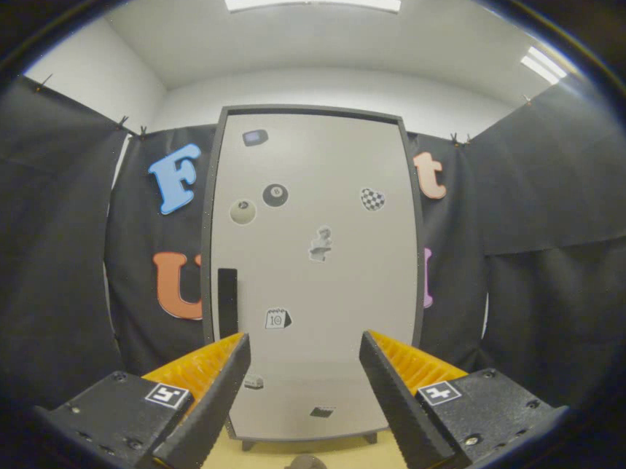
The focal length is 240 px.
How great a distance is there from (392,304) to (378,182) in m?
0.259

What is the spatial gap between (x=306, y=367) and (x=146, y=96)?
2341 millimetres

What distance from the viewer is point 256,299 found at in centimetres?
36.6

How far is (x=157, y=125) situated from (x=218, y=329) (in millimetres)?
1886

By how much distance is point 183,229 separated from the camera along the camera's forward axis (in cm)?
93.5

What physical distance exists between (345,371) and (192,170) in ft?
3.648

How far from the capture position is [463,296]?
945 millimetres

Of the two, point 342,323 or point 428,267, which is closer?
point 342,323

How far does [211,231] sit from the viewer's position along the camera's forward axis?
0.379m

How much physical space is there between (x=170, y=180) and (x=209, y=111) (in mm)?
829

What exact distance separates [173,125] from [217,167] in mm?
1504

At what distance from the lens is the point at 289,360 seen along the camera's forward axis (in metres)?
0.354

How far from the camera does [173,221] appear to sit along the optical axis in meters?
0.943

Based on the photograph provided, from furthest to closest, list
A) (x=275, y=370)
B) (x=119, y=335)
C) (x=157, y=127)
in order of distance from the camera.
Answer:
(x=157, y=127) > (x=119, y=335) > (x=275, y=370)

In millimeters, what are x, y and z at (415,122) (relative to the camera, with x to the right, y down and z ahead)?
(724, -897, 1345)

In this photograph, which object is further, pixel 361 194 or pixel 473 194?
pixel 473 194

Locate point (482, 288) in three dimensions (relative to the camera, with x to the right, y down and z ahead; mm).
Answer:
(810, 276, 862)

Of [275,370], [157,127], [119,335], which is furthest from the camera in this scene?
[157,127]

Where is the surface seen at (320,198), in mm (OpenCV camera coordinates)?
(13, -73, 410)

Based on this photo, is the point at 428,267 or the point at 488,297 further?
the point at 428,267

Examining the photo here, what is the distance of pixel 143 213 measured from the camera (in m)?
0.929

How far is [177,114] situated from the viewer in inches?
54.10

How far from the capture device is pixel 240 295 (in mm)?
364
